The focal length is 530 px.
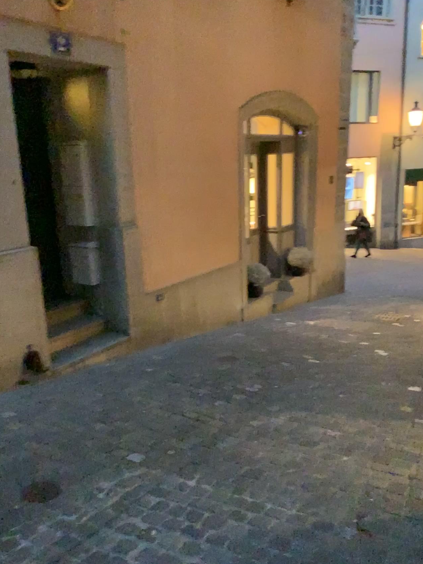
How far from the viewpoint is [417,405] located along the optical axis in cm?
390

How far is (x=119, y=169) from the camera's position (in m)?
4.91

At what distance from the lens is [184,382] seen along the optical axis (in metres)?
4.26

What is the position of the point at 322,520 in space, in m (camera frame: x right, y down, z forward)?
(0.50, 1.07, 2.38)

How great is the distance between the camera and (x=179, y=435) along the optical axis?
3289 millimetres

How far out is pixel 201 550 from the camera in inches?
84.7

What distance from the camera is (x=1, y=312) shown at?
3.82 meters

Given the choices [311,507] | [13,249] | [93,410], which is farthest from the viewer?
[13,249]

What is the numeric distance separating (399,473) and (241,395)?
57.1 inches

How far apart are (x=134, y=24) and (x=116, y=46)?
0.98 feet

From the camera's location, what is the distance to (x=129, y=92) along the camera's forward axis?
189 inches

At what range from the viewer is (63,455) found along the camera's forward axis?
116 inches

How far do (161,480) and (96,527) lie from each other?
0.49 m

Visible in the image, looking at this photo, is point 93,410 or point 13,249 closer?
point 93,410

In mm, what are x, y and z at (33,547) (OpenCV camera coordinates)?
(-727, 1089, 2158)

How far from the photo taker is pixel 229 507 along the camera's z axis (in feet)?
8.12

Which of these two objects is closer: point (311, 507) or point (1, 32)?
point (311, 507)

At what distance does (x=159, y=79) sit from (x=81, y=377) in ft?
9.21

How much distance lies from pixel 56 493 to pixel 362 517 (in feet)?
4.75

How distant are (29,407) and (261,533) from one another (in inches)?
77.4

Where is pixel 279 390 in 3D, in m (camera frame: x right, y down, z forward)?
(0.54, 0.86, 4.20)

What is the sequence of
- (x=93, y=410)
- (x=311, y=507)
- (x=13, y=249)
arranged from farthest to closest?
(x=13, y=249) > (x=93, y=410) > (x=311, y=507)
